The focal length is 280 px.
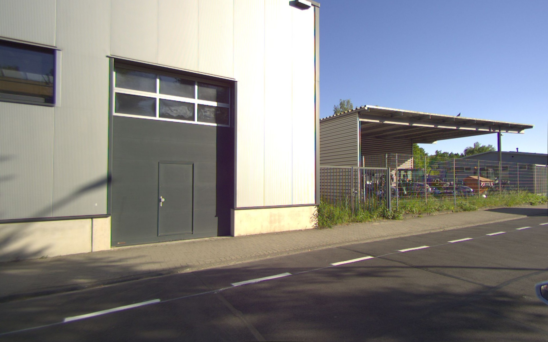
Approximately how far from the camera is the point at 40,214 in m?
5.73

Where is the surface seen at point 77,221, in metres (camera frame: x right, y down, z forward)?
(-4.29, 1.01, 6.07)

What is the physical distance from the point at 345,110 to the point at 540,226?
8685 millimetres

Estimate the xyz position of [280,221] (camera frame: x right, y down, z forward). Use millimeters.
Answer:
(155, 1437, 8713)

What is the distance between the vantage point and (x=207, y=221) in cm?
765

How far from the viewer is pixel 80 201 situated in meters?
6.10

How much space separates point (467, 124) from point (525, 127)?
27.1 feet

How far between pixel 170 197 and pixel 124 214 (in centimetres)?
111

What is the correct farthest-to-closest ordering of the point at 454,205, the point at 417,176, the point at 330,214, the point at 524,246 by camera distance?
the point at 454,205 > the point at 417,176 > the point at 330,214 > the point at 524,246

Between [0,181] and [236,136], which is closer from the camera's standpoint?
[0,181]

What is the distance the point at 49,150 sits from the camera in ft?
19.2

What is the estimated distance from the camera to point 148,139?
23.2 feet

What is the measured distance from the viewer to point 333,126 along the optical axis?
15.0 metres

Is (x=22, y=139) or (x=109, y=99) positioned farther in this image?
(x=109, y=99)

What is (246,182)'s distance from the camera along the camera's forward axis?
8102 millimetres

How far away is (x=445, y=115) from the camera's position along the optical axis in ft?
55.0

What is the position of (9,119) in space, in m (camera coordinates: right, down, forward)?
(-5.25, -1.01, 5.53)

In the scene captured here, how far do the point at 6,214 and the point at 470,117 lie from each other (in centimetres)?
2238

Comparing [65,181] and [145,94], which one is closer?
[65,181]

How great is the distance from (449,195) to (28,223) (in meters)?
18.2

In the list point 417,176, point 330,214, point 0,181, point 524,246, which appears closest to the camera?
point 0,181

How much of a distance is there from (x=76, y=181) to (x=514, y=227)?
12.3 m

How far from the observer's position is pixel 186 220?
7547 mm
